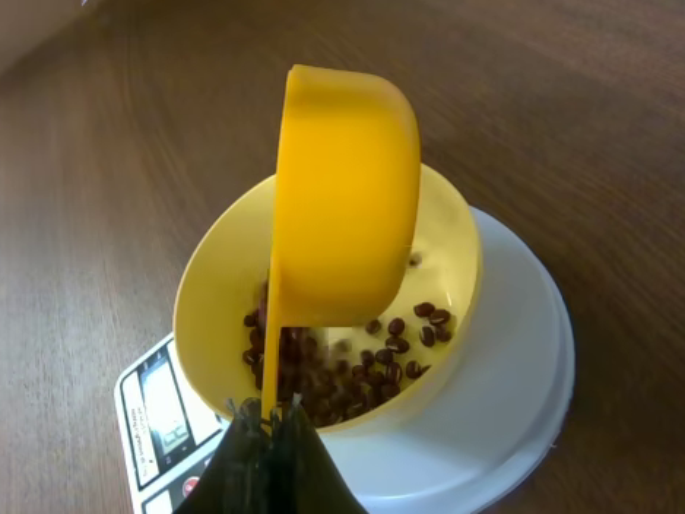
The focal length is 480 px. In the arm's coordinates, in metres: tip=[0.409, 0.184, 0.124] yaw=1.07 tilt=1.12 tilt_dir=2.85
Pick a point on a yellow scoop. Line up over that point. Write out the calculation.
Yellow scoop: pixel (348, 171)
Spot straight below the gripper: (386, 505)
Gap right in the image: about 0.022 m (measured in the arm's xy plane; from this camera angle, the point appears left of the landing spot)
Gap up in the image: about 0.051 m
Image right, in the arm's axes = (cos(yaw), sin(yaw)) = (cos(1.07), sin(1.07)) = (0.480, 0.877)
Image up, in the arm's axes = (-sin(yaw), cos(yaw)) = (-0.877, 0.480)
Move = gap right * image right + gap up * image up = 0.022 * (0.480, 0.877) + 0.051 * (-0.877, 0.480) = (-0.034, 0.044) m
Target = tip + move = (0.409, 0.184) + (-0.034, 0.044) = (0.375, 0.228) m
Length of the move = sqrt((-0.034)^2 + 0.044^2) = 0.056 m
Lined up before the move (within 0.02 m)? 0.056 >= 0.02, so no
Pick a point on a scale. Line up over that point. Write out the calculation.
Scale: pixel (443, 465)
Spot straight below the gripper: (386, 505)
Gap right in the image: about 0.022 m
Gap up in the image: about 0.011 m
Image right, in the arm's axes = (cos(yaw), sin(yaw)) = (cos(1.07), sin(1.07)) = (0.480, 0.877)
Image up, in the arm's axes = (-sin(yaw), cos(yaw)) = (-0.877, 0.480)
Move = gap right * image right + gap up * image up = 0.022 * (0.480, 0.877) + 0.011 * (-0.877, 0.480) = (0.001, 0.025) m
Target = tip + move = (0.409, 0.184) + (0.001, 0.025) = (0.410, 0.209) m
Length of the move = sqrt(0.001^2 + 0.025^2) = 0.025 m
Lined up before the move (within 0.02 m)? 0.025 >= 0.02, so no
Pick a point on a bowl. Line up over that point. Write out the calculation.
Bowl: pixel (228, 265)
Spot straight below the gripper: (386, 505)
Gap right in the image: about -0.053 m
Gap up in the image: about 0.097 m
Image right, in the arm's axes = (cos(yaw), sin(yaw)) = (cos(1.07), sin(1.07)) = (0.480, 0.877)
Image up, in the arm's axes = (-sin(yaw), cos(yaw)) = (-0.877, 0.480)
Move = gap right * image right + gap up * image up = -0.053 * (0.480, 0.877) + 0.097 * (-0.877, 0.480) = (-0.111, 0.000) m
Target = tip + move = (0.409, 0.184) + (-0.111, 0.000) = (0.298, 0.184) m
Length of the move = sqrt((-0.111)^2 + 0.000^2) = 0.111 m
Lined up before the move (within 0.02 m)? 0.111 >= 0.02, so no
